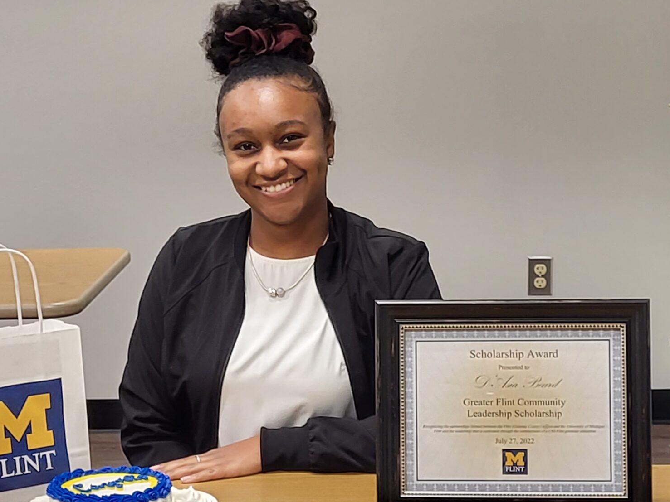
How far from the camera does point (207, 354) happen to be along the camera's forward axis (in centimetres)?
190

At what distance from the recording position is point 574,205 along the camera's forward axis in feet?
15.0

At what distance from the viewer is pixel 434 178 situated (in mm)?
4569

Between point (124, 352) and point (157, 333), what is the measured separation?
265 centimetres

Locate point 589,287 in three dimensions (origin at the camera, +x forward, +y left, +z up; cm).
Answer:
(460, -92, -13)

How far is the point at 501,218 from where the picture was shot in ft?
15.0

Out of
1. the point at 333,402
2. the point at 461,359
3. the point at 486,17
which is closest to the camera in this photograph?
the point at 461,359

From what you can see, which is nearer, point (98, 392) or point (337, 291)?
point (337, 291)

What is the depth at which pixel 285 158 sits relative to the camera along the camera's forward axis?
192cm

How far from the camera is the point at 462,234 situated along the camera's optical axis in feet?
15.1

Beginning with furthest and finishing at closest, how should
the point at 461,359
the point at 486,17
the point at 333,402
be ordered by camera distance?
the point at 486,17 → the point at 333,402 → the point at 461,359

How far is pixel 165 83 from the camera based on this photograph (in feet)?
14.9

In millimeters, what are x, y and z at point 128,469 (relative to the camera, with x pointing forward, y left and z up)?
(1366, 226, -239)

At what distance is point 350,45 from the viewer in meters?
4.52

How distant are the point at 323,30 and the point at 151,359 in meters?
2.76

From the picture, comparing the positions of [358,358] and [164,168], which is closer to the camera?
[358,358]

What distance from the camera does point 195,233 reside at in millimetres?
2015

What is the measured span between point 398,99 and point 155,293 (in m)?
2.68

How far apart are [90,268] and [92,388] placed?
1467 millimetres

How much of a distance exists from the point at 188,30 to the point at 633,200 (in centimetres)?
170

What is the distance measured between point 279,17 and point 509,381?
2.65 feet

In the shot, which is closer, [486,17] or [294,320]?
[294,320]

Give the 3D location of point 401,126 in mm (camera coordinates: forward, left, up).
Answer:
(4545, -235, 443)
